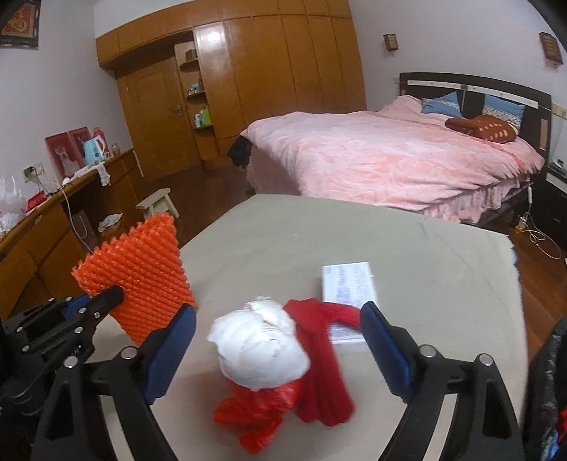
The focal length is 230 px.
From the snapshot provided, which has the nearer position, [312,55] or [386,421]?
[386,421]

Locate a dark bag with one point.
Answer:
[556,391]

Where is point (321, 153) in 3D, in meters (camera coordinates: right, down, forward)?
(0.114, -0.233, 0.666)

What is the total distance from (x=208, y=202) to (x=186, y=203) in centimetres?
26.8

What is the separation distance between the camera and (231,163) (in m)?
3.012

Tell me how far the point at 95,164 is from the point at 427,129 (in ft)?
6.841

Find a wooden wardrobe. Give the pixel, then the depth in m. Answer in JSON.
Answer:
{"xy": [278, 72], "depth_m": 2.551}

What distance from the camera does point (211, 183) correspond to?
8.191ft

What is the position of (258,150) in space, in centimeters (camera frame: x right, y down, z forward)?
(-15.1, -48.4, 134.3)

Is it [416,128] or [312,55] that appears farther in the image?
[312,55]

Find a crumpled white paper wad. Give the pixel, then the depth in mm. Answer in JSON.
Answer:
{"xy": [259, 346], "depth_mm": 148}

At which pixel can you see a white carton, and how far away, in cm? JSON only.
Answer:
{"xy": [347, 293], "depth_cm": 22.5}

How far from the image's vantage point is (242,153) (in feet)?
5.564

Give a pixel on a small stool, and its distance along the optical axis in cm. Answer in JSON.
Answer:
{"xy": [159, 203], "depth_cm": 165.7}

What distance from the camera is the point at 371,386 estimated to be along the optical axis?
0.531 feet

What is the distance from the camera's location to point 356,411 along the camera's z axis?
0.473 feet

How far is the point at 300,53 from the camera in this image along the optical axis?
248.8cm

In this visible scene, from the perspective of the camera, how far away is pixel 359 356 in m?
0.191

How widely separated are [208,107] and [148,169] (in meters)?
1.437

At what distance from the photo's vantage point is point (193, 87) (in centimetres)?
248.4

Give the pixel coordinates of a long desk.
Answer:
(45,218)

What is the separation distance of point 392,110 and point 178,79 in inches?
115.58

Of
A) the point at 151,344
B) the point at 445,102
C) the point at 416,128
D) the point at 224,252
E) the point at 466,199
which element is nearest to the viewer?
the point at 151,344
